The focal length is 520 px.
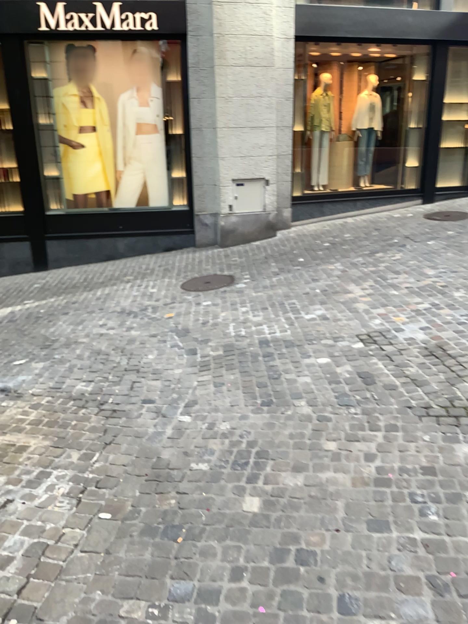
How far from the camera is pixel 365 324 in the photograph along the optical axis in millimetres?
4598

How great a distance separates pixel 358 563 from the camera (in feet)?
6.56

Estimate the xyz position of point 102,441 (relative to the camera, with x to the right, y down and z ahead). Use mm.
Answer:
(-765, 796, 3062)

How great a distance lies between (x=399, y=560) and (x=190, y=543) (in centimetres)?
84

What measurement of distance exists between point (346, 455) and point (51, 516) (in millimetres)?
1475

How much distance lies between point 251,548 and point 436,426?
1365 mm

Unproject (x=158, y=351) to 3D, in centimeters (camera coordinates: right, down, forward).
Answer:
(-65, 40, 458)

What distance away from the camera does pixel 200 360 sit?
4.29 metres

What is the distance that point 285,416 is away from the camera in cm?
322

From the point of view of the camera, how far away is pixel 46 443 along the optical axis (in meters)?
3.02

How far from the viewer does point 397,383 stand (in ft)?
11.5

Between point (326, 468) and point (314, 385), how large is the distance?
1.01 metres

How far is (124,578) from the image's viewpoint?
2043 millimetres

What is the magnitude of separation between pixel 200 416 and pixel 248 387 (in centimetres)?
51

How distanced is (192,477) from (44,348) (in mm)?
2606

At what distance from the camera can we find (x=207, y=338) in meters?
4.77

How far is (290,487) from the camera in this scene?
8.24 feet

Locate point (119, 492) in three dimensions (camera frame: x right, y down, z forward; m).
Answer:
(-0.56, 0.92, 2.58)
